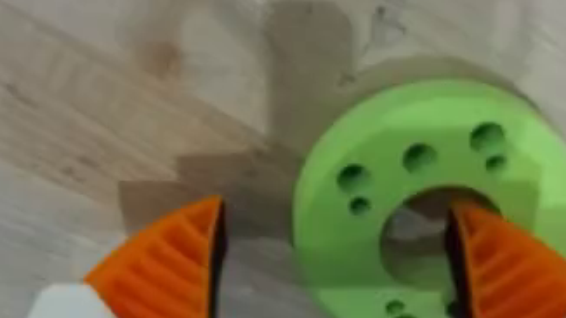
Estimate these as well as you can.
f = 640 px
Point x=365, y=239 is 1.9cm above the table.
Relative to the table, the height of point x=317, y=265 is 1.8cm.
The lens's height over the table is 17.7cm.
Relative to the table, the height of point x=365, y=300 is 1.9cm.
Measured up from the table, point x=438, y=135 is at 2.0cm.
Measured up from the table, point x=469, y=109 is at 1.9cm.
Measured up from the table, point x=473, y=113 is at 1.9cm.
